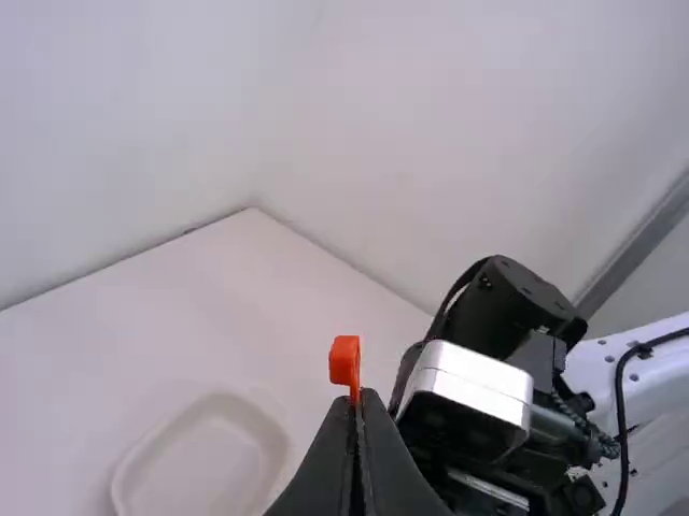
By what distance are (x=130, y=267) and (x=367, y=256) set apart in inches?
20.99

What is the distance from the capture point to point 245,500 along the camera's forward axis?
464 mm

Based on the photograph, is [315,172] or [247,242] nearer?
[247,242]

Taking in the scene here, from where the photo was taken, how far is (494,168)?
34.86 inches

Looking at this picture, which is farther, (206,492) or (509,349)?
(206,492)

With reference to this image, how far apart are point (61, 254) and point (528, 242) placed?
2.817 feet

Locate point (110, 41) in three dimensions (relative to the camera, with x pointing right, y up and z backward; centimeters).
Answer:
(-28.7, 26.1, -49.0)

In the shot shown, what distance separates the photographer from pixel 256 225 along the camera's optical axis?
3.328ft

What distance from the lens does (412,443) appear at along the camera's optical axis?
7.19 inches

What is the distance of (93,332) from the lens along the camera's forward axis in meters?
0.563

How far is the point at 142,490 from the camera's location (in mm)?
427

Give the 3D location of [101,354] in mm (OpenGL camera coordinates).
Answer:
(-327, -120, -541)

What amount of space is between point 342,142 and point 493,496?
0.872 meters

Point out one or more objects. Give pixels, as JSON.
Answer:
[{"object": "shallow clear container", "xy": [199, 453]}]

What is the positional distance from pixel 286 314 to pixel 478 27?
2.181 ft

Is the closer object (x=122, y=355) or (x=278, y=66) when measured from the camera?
(x=122, y=355)

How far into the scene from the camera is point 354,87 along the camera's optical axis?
0.916 metres

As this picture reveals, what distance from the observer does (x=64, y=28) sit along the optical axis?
437 mm
